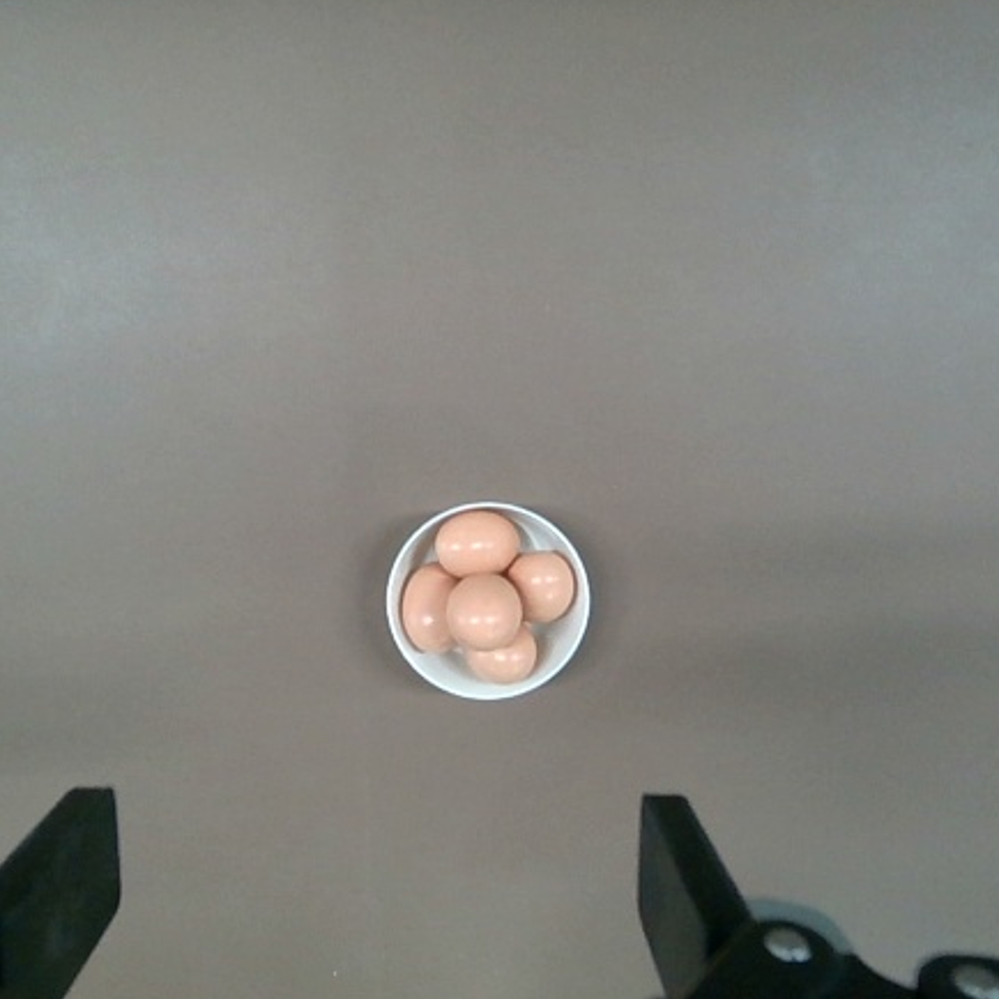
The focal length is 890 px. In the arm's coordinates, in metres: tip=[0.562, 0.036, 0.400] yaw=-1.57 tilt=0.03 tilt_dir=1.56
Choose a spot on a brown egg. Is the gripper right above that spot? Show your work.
Brown egg: at (477, 542)
Spot straight below the gripper: (440, 519)
Error right in the image ~ 0.022 m
Error up in the image ~ -0.012 m
Image right, in the arm's axes = (cos(yaw), sin(yaw)) = (cos(-1.57), sin(-1.57)) = (0.001, -1.000)
Image up, in the arm's axes = (-sin(yaw), cos(yaw)) = (1.000, 0.001)
Move = error right * image right + error up * image up = 0.022 * (0.001, -1.000) + (-0.012) * (1.000, 0.001) = (-0.012, -0.022) m
Goal = tip + move = (0.562, 0.036) + (-0.012, -0.022) = (0.550, 0.014) m
Distance to move = sqrt((-0.012)**2 + (-0.022)**2) = 0.025 m
Lined up (within 0.02 m)? 0.025 >= 0.02, so no
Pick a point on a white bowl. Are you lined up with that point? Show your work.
White bowl: at (560, 636)
Spot straight below the gripper: (440, 519)
Error right in the image ~ 0.071 m
Error up in the image ~ -0.071 m
Image right, in the arm's axes = (cos(yaw), sin(yaw)) = (cos(-1.57), sin(-1.57)) = (0.001, -1.000)
Image up, in the arm's axes = (-sin(yaw), cos(yaw)) = (1.000, 0.001)
Move = error right * image right + error up * image up = 0.071 * (0.001, -1.000) + (-0.071) * (1.000, 0.001) = (-0.071, -0.071) m
Goal = tip + move = (0.562, 0.036) + (-0.071, -0.071) = (0.491, -0.035) m
Distance to move = sqrt((-0.071)**2 + (-0.071)**2) = 0.100 m
Lined up (within 0.02 m)? 0.100 >= 0.02, so no
